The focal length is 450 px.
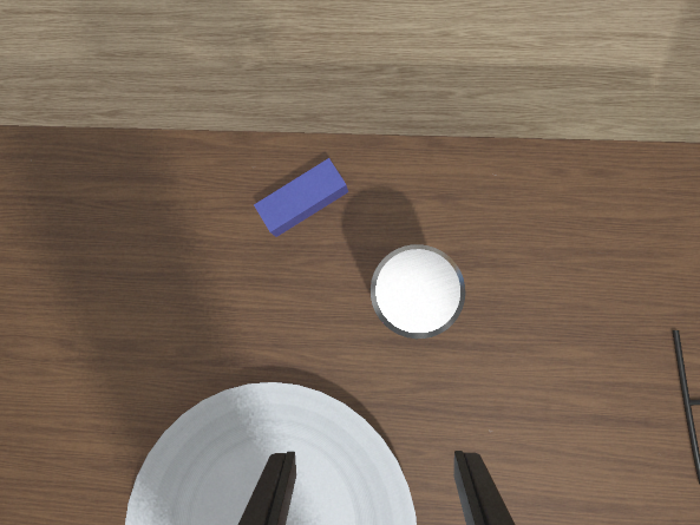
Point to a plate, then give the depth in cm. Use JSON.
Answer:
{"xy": [233, 454], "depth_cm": 42.0}

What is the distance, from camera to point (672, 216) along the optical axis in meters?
0.420

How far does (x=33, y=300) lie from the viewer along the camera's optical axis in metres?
0.464

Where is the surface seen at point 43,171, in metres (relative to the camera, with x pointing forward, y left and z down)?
(0.484, 0.325, -0.096)

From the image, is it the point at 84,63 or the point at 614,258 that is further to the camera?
the point at 84,63

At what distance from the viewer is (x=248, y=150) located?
0.467 meters

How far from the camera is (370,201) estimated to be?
1.469 feet

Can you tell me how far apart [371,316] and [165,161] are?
0.268m

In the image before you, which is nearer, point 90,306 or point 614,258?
point 614,258

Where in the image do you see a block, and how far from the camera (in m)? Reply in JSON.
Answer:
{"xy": [301, 197], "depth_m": 0.430}

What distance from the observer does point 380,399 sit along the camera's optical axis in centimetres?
42.0

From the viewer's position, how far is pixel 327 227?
0.448m

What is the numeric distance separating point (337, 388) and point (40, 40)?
1572 millimetres

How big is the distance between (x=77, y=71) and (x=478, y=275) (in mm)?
1461

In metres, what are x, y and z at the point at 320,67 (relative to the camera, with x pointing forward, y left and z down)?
(1.307, 0.085, -0.563)

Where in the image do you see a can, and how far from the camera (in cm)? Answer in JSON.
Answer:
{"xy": [418, 291], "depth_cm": 31.0}

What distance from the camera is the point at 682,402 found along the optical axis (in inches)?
15.60

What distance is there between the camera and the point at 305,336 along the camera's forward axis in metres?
0.434

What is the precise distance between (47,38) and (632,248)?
1.685m
